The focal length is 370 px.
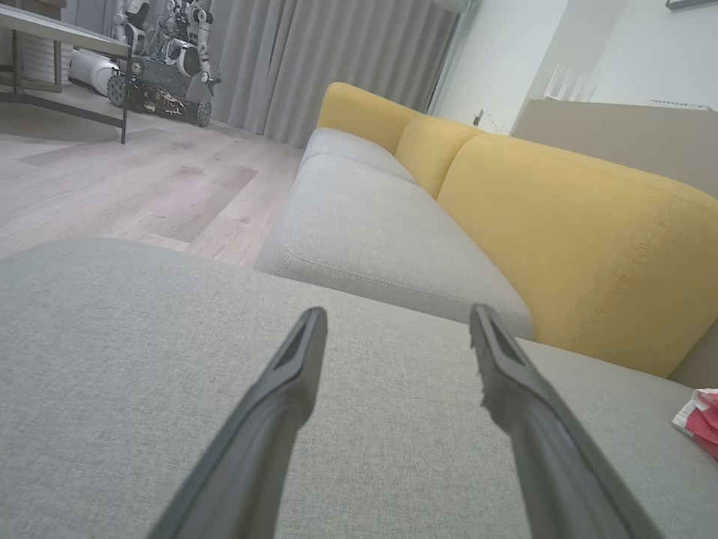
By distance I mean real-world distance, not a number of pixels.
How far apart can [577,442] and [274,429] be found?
55 mm

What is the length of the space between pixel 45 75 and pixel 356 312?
3259mm

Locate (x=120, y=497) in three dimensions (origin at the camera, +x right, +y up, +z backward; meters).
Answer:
(-0.124, -0.119, -0.192)

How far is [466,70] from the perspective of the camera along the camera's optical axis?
9.080 feet

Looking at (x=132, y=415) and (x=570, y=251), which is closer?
(x=132, y=415)

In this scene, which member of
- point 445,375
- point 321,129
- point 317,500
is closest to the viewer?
point 317,500

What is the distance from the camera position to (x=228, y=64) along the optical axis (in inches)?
132.91

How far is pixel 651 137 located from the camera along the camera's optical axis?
981 millimetres

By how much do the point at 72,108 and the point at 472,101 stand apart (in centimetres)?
228.3

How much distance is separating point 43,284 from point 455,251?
2.348 ft

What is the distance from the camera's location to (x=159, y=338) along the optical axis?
0.304 m

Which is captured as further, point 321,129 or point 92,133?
point 321,129

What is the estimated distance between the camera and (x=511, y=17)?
2.170 m

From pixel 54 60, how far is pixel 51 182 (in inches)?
71.82

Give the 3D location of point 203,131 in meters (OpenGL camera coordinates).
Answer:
(-1.174, 1.051, -2.934)

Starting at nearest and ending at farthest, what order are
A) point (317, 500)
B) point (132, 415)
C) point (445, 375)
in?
point (317, 500), point (132, 415), point (445, 375)

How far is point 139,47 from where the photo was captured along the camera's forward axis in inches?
116.47

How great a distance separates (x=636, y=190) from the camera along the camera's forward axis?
2.167 ft

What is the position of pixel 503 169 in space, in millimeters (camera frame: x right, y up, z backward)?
(465, 322, -1148)

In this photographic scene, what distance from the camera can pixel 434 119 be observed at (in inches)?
88.07

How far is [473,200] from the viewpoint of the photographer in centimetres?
128.7

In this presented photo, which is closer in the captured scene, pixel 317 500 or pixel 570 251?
pixel 317 500

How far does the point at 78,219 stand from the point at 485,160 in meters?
1.343
